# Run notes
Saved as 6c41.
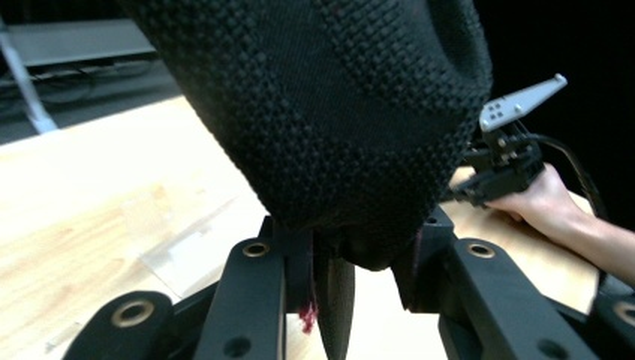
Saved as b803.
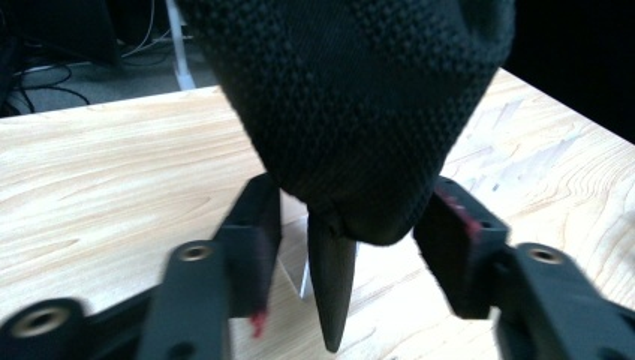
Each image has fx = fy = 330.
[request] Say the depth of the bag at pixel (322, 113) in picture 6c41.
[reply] 52 millimeters
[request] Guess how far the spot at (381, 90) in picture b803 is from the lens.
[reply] 52 millimeters
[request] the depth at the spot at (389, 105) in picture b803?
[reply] 53 millimeters
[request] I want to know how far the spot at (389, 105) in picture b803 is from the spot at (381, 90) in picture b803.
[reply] 3 millimeters
